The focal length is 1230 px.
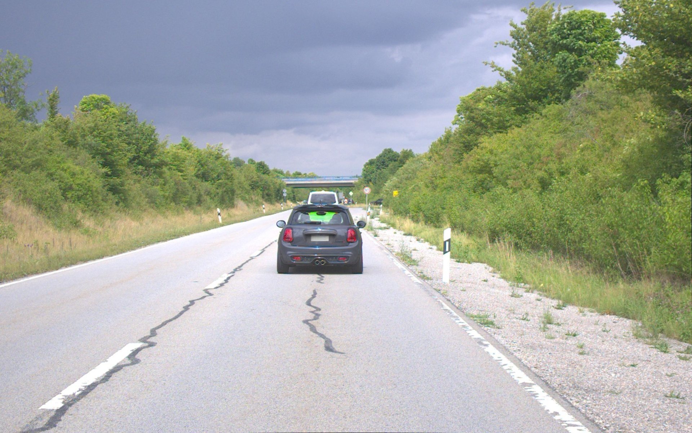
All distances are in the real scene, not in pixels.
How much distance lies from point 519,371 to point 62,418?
4.25 meters

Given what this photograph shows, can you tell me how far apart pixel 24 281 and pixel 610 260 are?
11.3 metres

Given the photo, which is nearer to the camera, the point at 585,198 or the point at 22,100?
the point at 585,198

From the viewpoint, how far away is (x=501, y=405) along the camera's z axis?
9.10m

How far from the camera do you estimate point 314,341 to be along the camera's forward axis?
13241 millimetres

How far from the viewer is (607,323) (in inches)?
693

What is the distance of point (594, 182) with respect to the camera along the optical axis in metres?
29.6

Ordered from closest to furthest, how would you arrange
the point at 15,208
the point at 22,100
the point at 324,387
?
the point at 324,387 → the point at 15,208 → the point at 22,100

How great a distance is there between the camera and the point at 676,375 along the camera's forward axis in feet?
37.7

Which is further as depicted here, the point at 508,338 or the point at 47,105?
the point at 47,105

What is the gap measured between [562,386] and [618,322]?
315 inches

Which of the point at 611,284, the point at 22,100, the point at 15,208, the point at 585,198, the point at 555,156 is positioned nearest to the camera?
the point at 611,284

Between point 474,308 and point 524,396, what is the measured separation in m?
8.29

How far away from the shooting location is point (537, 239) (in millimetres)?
32911

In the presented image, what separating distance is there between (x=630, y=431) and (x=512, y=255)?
24.4 meters

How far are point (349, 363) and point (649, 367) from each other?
2.94 meters

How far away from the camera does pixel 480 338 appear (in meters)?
13.5

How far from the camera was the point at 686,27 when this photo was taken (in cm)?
2372

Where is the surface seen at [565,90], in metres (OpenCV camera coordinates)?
(10.44, -5.68, 58.09)

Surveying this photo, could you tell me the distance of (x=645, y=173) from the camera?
90.4 ft

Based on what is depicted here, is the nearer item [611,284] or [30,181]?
[611,284]

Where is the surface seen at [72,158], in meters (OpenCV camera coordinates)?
(-11.96, -2.37, 54.57)

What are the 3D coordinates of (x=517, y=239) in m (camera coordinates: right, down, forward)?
(4.64, 0.73, 33.06)
